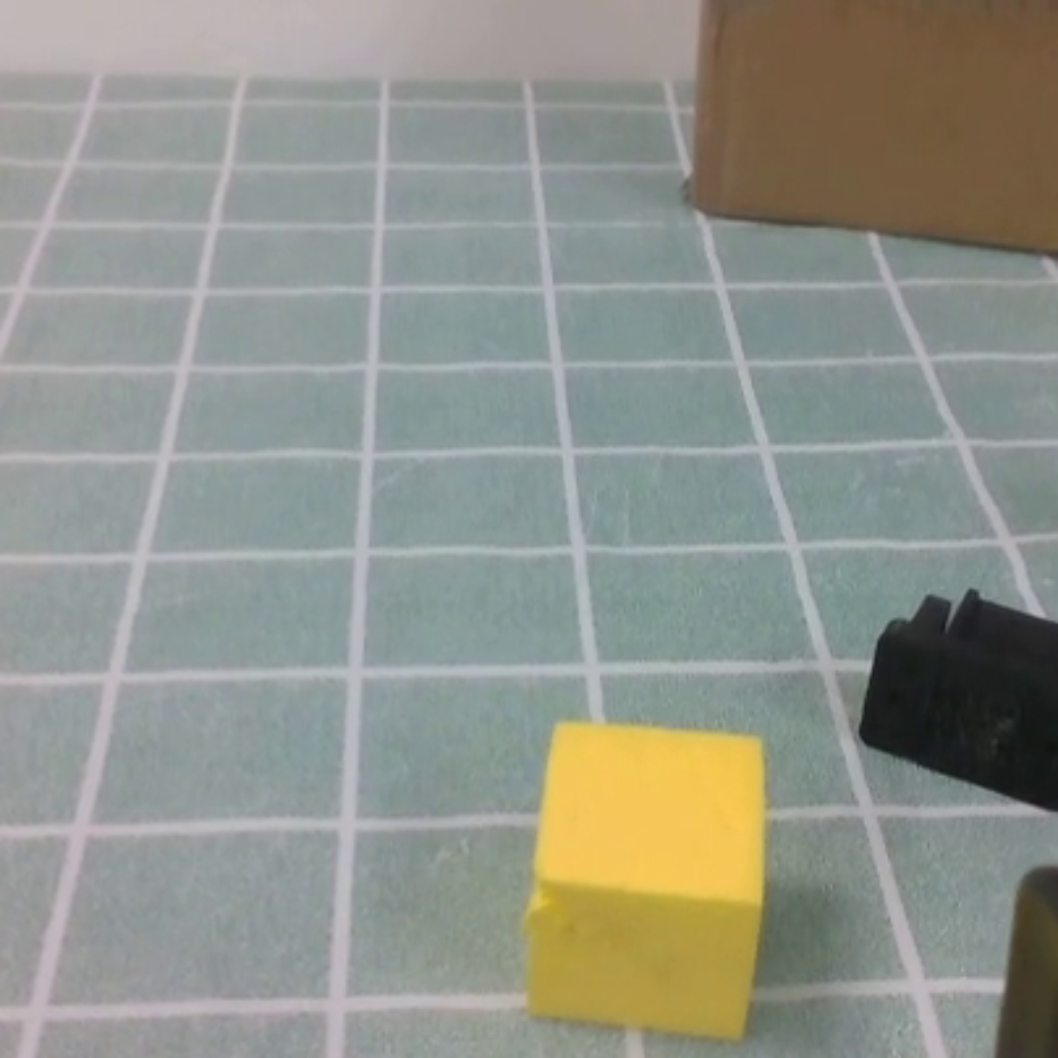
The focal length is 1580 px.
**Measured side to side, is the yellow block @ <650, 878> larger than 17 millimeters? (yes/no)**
yes

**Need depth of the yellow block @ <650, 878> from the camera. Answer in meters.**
0.238

